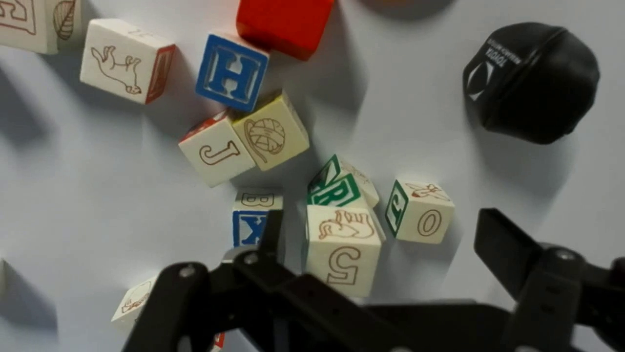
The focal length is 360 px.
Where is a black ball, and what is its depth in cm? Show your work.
Position in the image: (532, 82)
Opposite edges: (482, 45), (580, 120)
Size in pixels = √((580 - 482)² + (120 - 45)²) = 123 px
Physical size ≈ 6.1 cm
Depth = focal length × physical size / size in pixels = 360 × 6.1 / 123 = 17.9 cm
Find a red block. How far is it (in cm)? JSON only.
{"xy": [285, 24], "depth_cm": 16.1}
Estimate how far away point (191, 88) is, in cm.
20.2
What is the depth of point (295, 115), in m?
0.195
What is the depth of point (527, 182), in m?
0.240
